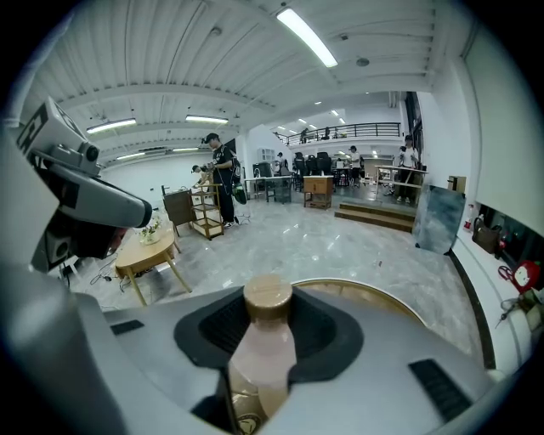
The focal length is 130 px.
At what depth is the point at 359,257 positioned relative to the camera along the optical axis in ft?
3.779

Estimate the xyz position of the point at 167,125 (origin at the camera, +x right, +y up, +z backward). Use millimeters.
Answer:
(-2982, 2762, -2562)

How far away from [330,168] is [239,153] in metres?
3.330

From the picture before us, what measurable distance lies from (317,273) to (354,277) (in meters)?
0.318

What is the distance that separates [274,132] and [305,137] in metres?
1.206

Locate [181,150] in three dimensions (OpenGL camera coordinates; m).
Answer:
(-3.645, 2.855, -4.178)

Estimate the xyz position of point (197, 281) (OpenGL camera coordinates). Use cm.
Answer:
(-67.4, -54.7, -101.2)

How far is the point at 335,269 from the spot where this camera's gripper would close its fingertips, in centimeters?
117.2

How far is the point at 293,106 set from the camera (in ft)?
8.639

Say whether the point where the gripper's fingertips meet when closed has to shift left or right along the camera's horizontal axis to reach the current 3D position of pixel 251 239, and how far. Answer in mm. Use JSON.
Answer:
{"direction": "left", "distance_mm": 278}

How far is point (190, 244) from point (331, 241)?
1924 mm

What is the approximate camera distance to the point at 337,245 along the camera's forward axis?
1.404 m

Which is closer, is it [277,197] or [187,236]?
[187,236]

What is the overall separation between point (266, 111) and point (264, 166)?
1.712 metres

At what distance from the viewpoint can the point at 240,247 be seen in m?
1.539

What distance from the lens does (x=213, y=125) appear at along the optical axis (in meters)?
3.365

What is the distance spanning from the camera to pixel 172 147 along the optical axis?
3.967 metres

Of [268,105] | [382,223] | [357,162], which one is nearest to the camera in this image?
[382,223]

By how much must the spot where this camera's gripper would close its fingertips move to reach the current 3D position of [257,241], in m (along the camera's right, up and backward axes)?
(-0.186, -0.213, -1.555)

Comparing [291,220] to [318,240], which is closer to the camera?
[318,240]

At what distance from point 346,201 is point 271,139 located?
3.680m

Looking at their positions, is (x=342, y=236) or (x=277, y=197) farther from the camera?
(x=277, y=197)

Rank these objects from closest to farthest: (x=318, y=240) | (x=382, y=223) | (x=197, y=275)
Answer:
(x=197, y=275) → (x=318, y=240) → (x=382, y=223)

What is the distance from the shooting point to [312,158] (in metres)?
3.506

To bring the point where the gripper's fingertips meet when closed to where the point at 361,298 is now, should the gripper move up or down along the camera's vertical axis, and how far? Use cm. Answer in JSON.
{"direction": "down", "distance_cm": 22.3}

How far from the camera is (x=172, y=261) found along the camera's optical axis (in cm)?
128.0

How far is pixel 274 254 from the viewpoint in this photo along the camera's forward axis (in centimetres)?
136.9
